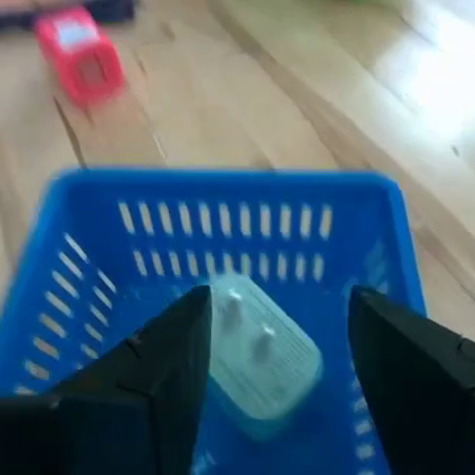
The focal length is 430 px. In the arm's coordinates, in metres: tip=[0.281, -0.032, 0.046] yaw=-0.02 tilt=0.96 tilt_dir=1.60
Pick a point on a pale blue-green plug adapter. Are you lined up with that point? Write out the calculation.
Pale blue-green plug adapter: at (256, 355)
Where the gripper would land if lowered vertically: (287, 336)
Offset right in the image ≈ -0.009 m
Offset up in the image ≈ -0.005 m
Image right, in the arm's axes = (cos(yaw), sin(yaw)) = (cos(-0.02), sin(-0.02)) = (1.000, -0.020)
Image up, in the arm's axes = (-sin(yaw), cos(yaw)) = (0.020, 1.000)
Move = offset right × image right + offset up × image up = -0.009 × (1.000, -0.020) + (-0.005) × (0.020, 1.000) = (-0.009, -0.005) m
Goal = tip + move = (0.281, -0.032) + (-0.009, -0.005) = (0.272, -0.037) m
Distance to move = √((-0.009)² + (-0.005)²) = 0.010 m
Lined up (within 0.02 m)? 0.010 < 0.02, so yes
